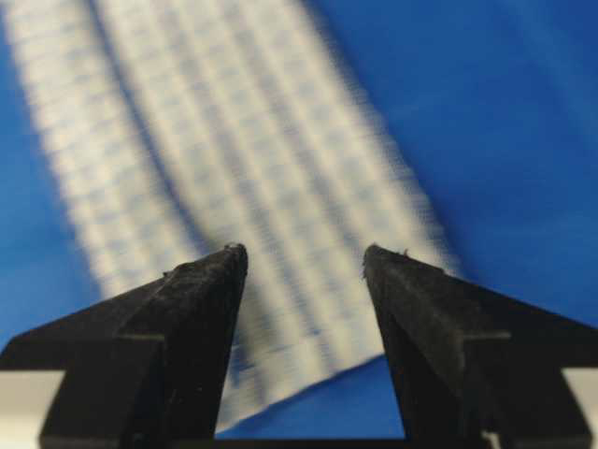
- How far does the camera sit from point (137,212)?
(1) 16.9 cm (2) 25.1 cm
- 2
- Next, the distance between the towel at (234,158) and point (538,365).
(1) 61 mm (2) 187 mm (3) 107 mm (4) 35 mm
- 2
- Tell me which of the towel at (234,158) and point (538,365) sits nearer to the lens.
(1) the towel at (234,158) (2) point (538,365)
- 2
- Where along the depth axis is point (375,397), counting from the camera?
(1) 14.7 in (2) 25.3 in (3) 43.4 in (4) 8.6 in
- 4
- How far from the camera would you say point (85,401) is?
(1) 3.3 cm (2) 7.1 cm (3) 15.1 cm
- 2
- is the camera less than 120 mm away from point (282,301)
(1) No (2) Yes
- 1
